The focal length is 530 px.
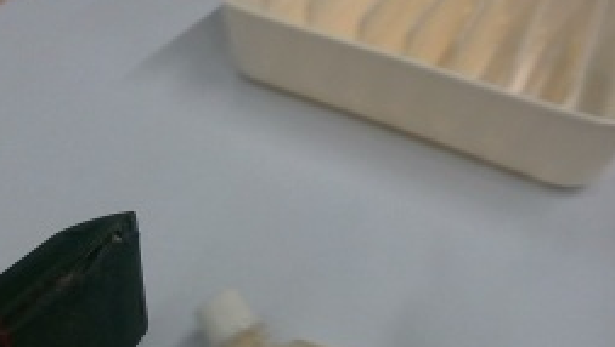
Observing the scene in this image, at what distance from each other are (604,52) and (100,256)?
30.2 centimetres

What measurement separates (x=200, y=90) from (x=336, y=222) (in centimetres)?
12.5

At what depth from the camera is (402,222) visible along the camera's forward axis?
24.4 cm

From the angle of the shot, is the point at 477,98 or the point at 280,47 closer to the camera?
the point at 477,98

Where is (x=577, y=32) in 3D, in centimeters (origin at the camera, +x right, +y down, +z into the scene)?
(14.8, -7.7, 28.6)

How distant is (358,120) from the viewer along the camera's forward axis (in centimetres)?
29.7

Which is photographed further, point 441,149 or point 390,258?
point 441,149

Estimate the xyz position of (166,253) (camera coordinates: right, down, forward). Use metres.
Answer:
(-0.061, 0.035, 0.230)

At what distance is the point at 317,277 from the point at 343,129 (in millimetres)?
99

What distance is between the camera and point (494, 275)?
0.731 ft

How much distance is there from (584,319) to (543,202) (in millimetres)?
66

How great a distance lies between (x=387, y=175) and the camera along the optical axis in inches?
10.49

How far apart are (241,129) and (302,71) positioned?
0.045m

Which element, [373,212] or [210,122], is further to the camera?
[210,122]

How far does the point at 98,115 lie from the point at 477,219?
0.208 m

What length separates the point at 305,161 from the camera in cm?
27.3

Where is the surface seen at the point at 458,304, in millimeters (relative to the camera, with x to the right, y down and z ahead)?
(63, 54, 212)

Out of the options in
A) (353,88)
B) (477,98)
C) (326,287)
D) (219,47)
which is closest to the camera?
(326,287)

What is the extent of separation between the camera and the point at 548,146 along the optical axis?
9.43 inches

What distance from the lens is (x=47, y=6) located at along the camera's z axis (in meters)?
0.382

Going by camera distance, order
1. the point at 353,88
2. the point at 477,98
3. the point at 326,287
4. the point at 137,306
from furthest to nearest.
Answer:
the point at 353,88 → the point at 477,98 → the point at 326,287 → the point at 137,306

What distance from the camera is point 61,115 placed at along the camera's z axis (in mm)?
296

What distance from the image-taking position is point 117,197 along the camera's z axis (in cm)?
25.3
